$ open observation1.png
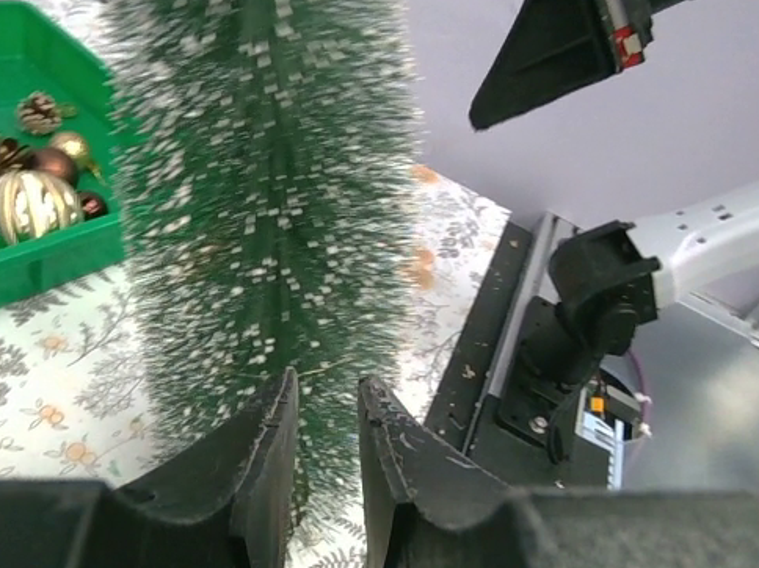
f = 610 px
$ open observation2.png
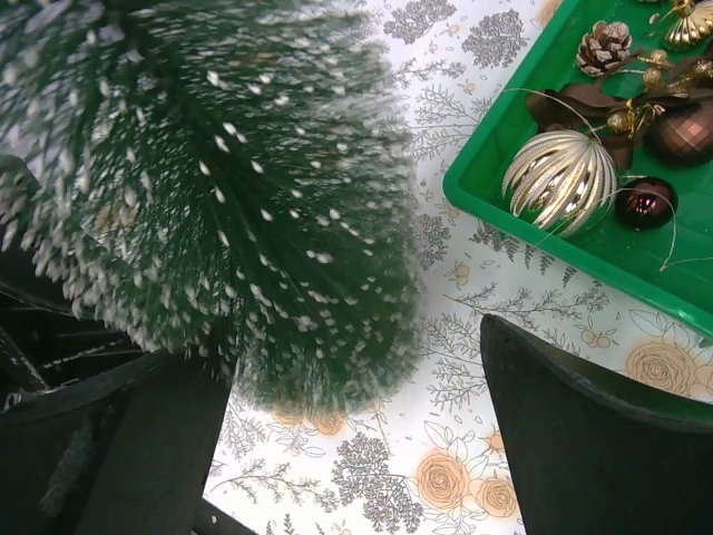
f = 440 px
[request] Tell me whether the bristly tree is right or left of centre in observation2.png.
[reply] Left.
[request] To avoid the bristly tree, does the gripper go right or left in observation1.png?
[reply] Right.
